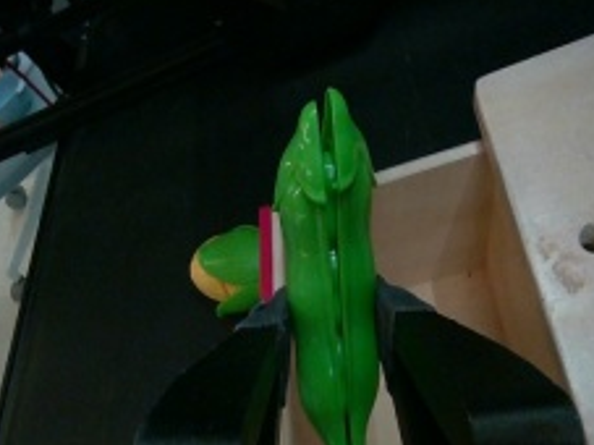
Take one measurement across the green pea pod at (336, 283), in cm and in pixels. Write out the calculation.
Physical size ≈ 2.6 cm
Endpoints: (288, 285), (372, 283)
Apparent size = √((372 - 288)² + (285 - 283)²) = 84 px
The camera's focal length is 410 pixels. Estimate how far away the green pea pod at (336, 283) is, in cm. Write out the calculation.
Distance = focal length · physical size / apparent size = 410 · 2.6 / 84 = 12.7 cm
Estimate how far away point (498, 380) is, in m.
0.081
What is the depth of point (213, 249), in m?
0.293
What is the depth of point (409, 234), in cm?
23.1
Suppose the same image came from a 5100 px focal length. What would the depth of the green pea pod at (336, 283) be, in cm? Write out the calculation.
Distance = focal length · physical size / apparent size = 5100 · 2.6 / 84 = 157.9 cm
